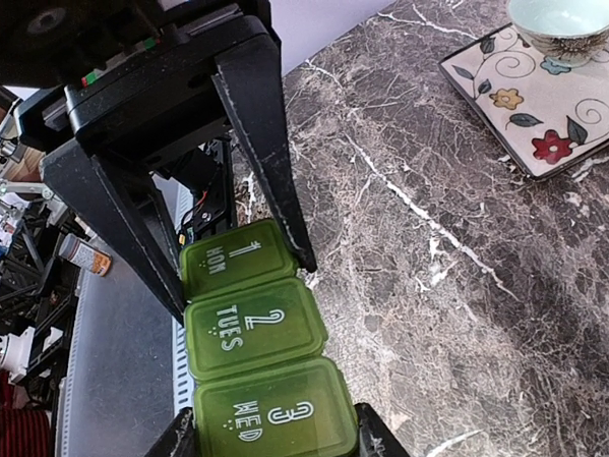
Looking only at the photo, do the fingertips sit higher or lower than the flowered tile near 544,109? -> lower
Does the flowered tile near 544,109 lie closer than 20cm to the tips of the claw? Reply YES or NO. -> NO
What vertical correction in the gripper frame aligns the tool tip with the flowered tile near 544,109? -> 9.8cm up
